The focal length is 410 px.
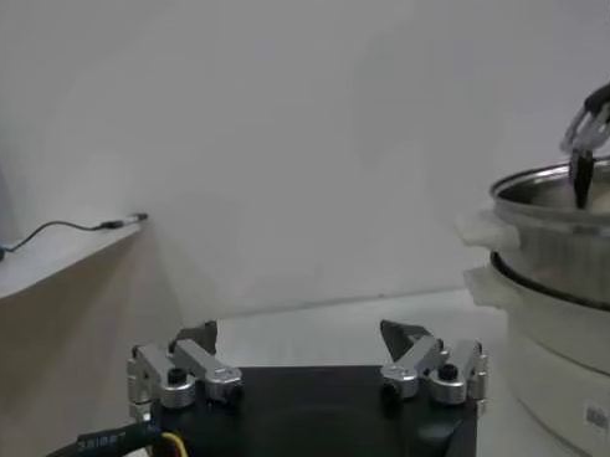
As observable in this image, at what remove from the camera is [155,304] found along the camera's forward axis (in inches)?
30.12

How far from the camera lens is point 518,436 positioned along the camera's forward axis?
391mm

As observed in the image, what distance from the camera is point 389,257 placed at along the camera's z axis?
2.381 feet

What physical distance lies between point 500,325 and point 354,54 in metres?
0.462

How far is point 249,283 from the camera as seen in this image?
2.451 feet

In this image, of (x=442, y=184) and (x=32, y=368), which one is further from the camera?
(x=32, y=368)

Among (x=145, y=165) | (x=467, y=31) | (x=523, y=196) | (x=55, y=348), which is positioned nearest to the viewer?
(x=523, y=196)

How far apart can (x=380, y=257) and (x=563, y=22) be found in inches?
17.61

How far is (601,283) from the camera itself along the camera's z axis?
11.81 inches

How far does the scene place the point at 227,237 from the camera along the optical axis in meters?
0.729

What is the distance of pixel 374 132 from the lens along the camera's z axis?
2.226ft

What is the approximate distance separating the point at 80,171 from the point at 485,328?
2.352 ft

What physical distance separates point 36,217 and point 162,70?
1.213ft

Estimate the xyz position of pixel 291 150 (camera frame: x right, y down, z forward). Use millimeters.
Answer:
(-24, -131, 691)

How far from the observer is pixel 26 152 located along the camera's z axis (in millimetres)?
709

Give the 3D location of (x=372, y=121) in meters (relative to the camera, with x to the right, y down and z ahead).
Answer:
(0.108, -0.175, 0.675)

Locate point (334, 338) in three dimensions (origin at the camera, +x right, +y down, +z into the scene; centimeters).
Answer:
(4.4, 16.7, 62.2)

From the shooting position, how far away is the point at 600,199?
1.502 feet

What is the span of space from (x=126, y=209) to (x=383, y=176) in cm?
46.1

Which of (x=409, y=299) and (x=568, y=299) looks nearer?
(x=568, y=299)

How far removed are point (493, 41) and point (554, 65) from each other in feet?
0.326

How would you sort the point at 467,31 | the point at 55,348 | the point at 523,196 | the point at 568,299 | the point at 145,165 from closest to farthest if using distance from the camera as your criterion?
1. the point at 568,299
2. the point at 523,196
3. the point at 467,31
4. the point at 145,165
5. the point at 55,348

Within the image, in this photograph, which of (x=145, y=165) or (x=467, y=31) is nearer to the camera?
(x=467, y=31)
